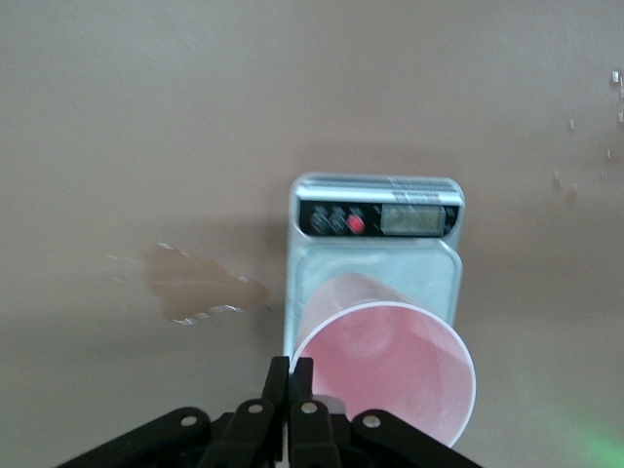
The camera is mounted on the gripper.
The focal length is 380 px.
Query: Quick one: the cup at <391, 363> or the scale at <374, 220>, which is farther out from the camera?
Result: The scale
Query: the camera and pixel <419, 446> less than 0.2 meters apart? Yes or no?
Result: Yes
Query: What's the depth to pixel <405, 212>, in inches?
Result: 12.2 inches
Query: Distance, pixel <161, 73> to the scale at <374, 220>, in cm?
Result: 19.5 centimeters
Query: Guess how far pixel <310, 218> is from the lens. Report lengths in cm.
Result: 30.2 centimeters
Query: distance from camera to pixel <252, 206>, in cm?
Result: 31.0 centimeters
